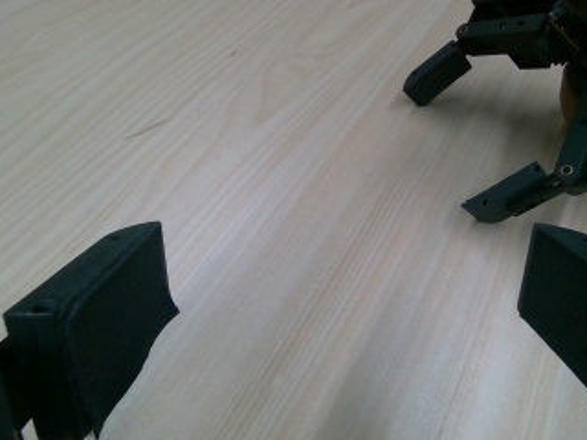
- Along the viewing direction, how far away is the surface at (331, 85)? [cm]
- 27.9cm
- Can you tell me whether the surface at (266, 279) or the surface at (129, 180) is closer to the camera?
- the surface at (266, 279)
- Tell me if the surface at (114, 134) is nearer to the camera than 10cm. (yes/no)
- no
- By how much does the camera's distance to the surface at (109, 24) exceed its distance to the surface at (413, 266)? [cm]
- 12.4cm
- Could you estimate how far the surface at (226, 246) is from the camera? [cm]
- 20.6cm
